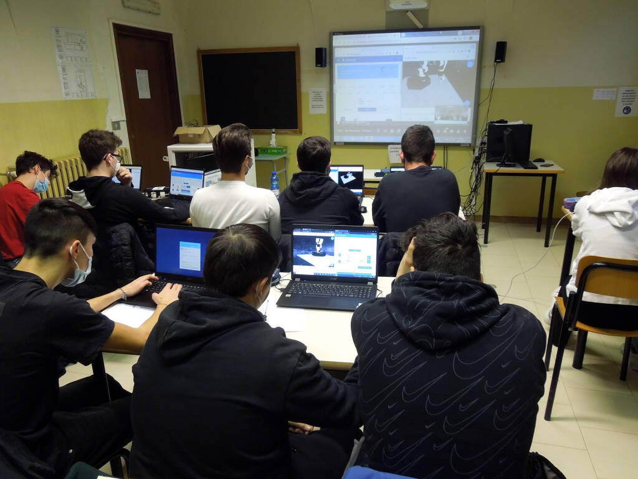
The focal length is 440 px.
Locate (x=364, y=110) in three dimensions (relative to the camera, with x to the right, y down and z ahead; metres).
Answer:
(0.57, -1.60, 5.48)

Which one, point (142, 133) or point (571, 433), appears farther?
point (142, 133)

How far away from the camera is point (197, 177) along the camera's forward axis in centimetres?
384

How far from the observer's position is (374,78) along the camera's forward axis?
5.35m

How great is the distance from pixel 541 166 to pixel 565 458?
3.45 meters

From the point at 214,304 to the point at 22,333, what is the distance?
2.01ft

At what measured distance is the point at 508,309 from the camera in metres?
1.11

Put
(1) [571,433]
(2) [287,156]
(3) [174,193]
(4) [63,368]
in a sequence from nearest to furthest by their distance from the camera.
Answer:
(4) [63,368] → (1) [571,433] → (3) [174,193] → (2) [287,156]

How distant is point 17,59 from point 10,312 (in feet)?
10.5

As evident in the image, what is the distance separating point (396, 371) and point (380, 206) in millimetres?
1847

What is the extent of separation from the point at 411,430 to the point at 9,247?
3004mm

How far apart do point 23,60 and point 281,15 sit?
2.96 m

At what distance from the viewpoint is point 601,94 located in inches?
193

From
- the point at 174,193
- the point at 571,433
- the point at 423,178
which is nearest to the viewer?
the point at 571,433

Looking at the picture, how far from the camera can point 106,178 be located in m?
2.72

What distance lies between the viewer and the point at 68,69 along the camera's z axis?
402cm

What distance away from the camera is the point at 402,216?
2.74m

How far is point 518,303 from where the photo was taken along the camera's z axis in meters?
3.40

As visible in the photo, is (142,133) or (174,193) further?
(142,133)

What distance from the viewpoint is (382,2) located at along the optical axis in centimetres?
507

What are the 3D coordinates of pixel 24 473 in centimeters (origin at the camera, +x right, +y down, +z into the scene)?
(-78, 62, 117)

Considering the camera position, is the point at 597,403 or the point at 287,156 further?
the point at 287,156

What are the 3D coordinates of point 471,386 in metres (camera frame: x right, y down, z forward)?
(0.36, 0.34, 1.03)
